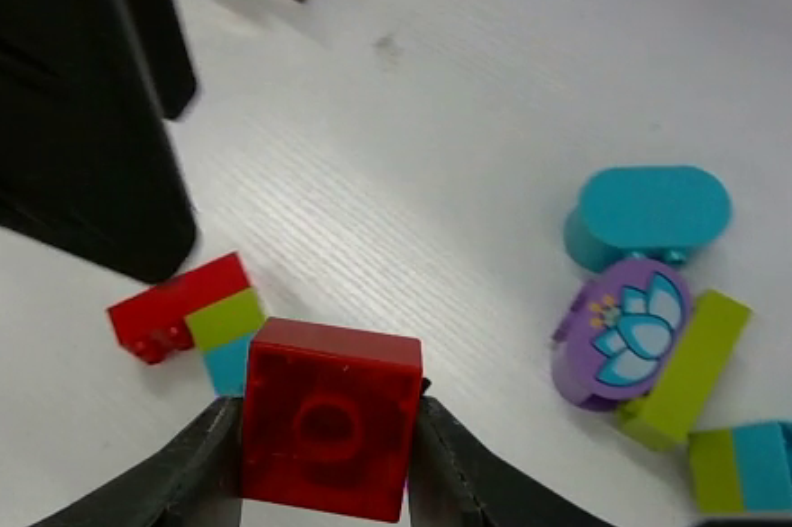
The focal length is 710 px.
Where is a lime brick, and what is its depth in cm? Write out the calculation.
Location: (659, 418)
Edge pixels: (642, 441), (729, 296)
Span in the image = √((729 - 642)² + (441 - 296)²) = 169 px
True span ≈ 6.8 cm
Distance = focal length · true span / span in the image = 710 · 6.8 / 169 = 28.6 cm
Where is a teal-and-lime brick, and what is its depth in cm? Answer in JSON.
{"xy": [764, 466], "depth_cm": 25.1}
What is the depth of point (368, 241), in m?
0.34
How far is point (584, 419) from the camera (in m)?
0.30
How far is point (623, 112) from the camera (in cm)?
34.7
